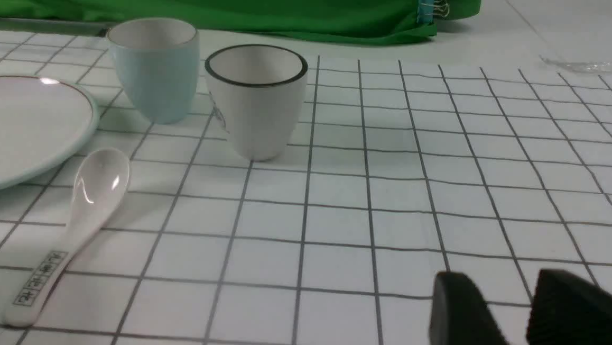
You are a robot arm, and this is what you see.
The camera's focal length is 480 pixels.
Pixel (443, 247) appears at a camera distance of 12.7 in.
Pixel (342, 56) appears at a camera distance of 22.8 in.
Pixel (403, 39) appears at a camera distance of 24.4 in.
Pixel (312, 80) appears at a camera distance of 20.6 in.
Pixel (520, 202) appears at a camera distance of 14.4 in.
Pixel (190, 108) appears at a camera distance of 17.9 in.
